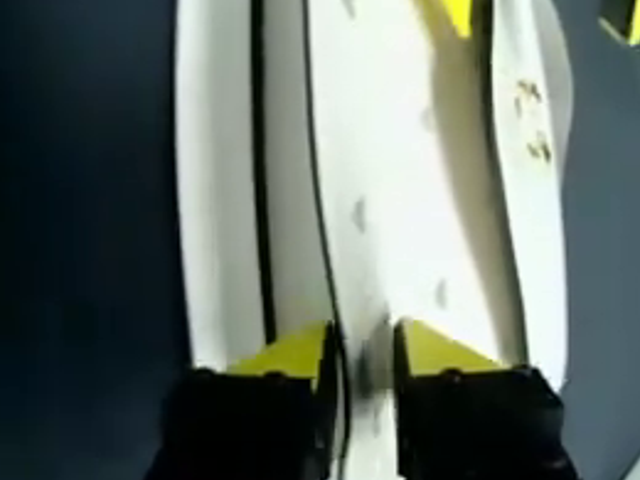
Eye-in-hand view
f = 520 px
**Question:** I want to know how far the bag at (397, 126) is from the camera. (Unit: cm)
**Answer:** The depth is 12.7cm.

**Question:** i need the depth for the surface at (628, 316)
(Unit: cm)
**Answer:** I'd estimate 40.8cm.

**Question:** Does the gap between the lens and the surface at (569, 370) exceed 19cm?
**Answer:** yep

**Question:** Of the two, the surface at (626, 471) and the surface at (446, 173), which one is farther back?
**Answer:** That's the surface at (626, 471).

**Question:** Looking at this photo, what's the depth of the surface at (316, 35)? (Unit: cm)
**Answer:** Estimated at 10.7cm.

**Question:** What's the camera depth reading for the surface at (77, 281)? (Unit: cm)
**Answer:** Looks like 12.6cm.

